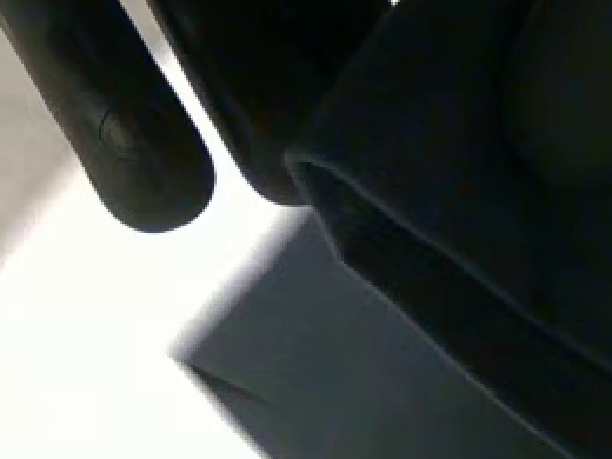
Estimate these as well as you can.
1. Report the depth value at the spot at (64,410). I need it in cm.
47.3 cm
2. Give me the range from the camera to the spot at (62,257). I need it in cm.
60.8 cm
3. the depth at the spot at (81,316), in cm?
52.9 cm
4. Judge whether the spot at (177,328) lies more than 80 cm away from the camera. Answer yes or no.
no
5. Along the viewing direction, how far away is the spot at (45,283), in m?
0.599 m
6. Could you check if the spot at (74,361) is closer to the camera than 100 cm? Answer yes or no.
yes
